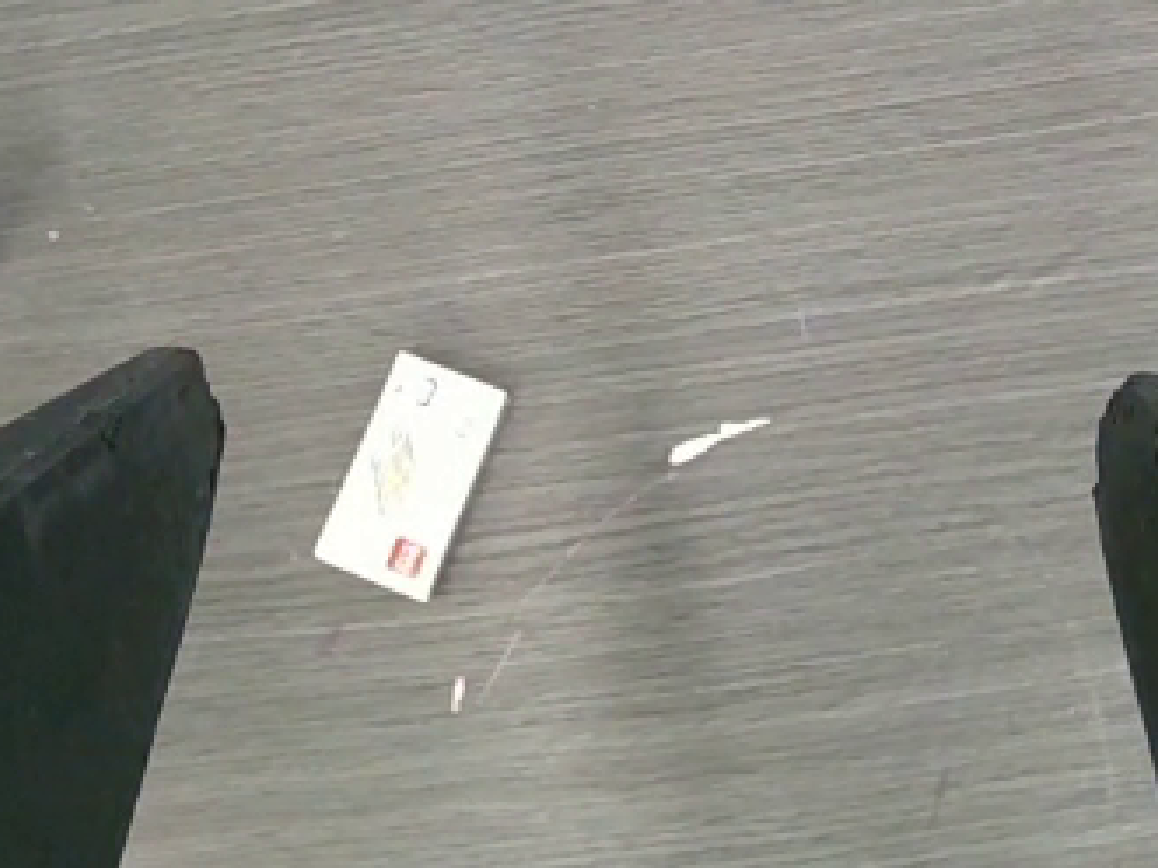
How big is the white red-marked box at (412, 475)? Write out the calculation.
Physical size ≈ 5.4 cm
Opposite edges: (369, 579), (456, 373)
Size in pixels = √((456 - 369)² + (579 - 373)²) = 224 px
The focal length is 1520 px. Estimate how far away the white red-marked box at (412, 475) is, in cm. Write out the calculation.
Distance from the camera = focal length × physical size / size in pixels = 1520 × 5.4 / 224 = 36.6 cm
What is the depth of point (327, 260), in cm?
40.2
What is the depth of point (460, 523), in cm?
38.3
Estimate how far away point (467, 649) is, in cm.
37.6
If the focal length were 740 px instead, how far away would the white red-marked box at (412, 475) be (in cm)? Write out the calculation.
Distance from the camera = focal length × physical size / size in pixels = 740 × 5.4 / 224 = 17.8 cm
